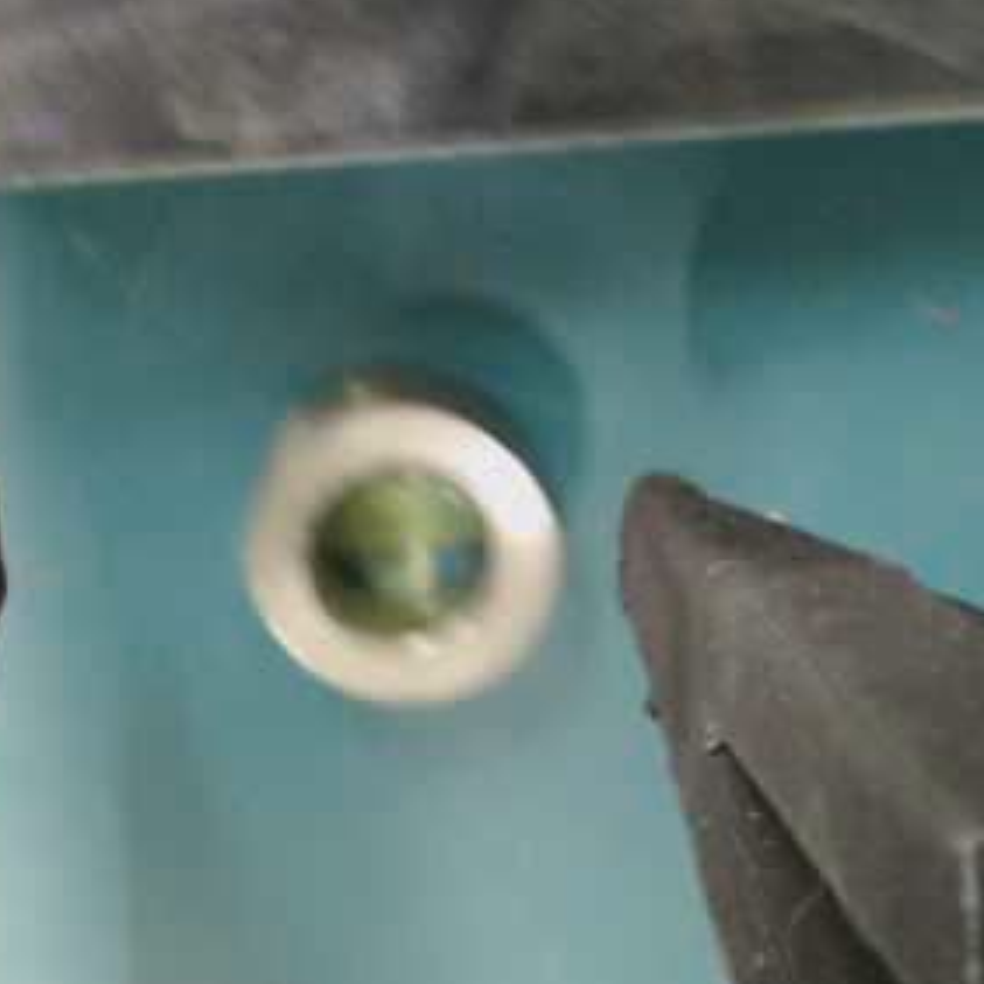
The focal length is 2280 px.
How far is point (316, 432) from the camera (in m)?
0.18
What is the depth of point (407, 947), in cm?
20.5
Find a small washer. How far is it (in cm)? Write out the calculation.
Pixel: (400, 548)
Edges: (261, 491), (553, 608)
Span in pixels = sqrt((553 - 261)^2 + (608 - 491)^2) = 315 px
Real span ≈ 2.6 cm
Depth = focal length * real span / span in pixels = 2280 * 2.6 / 315 = 18.8 cm
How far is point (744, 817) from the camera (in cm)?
13.1
